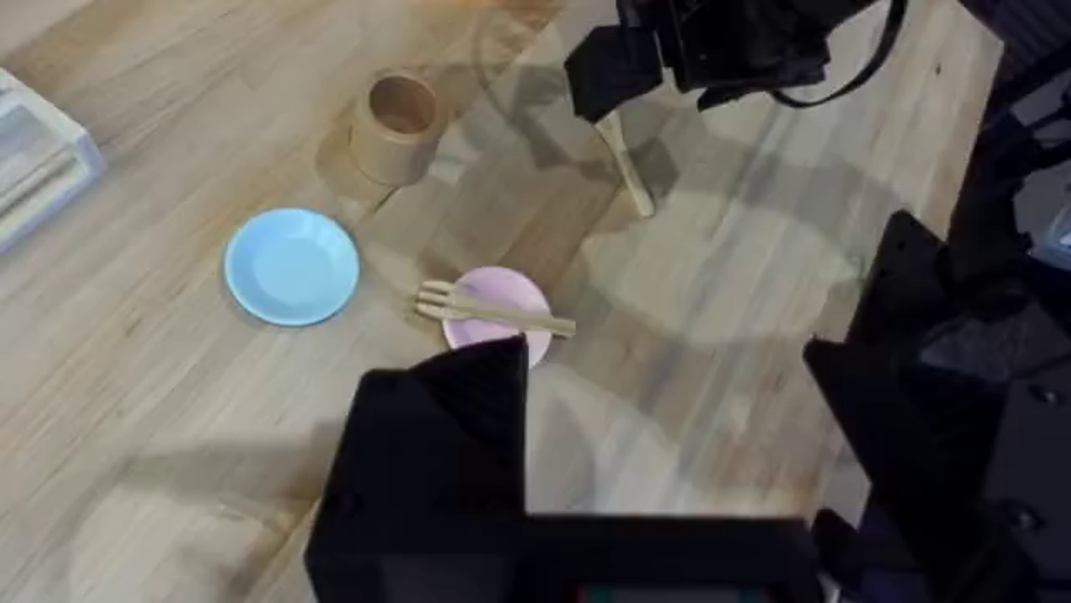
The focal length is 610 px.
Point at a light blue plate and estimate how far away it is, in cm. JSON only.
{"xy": [292, 262], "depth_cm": 39.5}
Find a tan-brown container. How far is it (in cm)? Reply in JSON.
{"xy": [399, 114], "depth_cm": 43.0}
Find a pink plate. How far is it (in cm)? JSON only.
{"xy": [496, 283], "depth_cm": 43.4}
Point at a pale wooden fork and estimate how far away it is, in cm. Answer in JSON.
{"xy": [444, 302], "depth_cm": 40.7}
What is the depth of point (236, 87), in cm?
42.1
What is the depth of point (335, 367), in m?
0.387
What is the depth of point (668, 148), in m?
0.542
